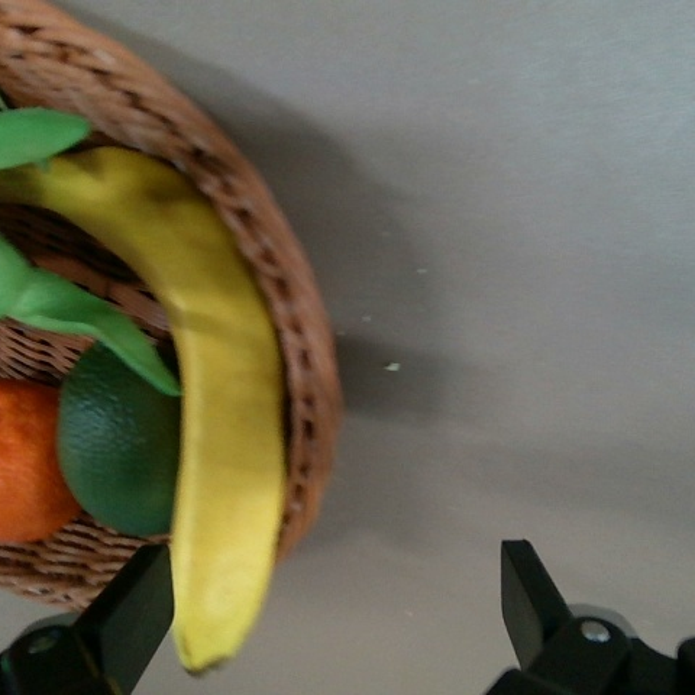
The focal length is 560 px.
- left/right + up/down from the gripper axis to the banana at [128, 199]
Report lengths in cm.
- left: 7.2 cm; up: 10.7 cm
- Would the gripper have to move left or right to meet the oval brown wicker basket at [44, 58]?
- left
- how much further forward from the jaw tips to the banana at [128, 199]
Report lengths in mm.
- 37 mm
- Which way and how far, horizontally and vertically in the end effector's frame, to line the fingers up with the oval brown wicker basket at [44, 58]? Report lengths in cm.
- left: 8.8 cm; up: 14.6 cm
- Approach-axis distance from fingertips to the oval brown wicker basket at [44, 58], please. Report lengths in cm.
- 2.0 cm
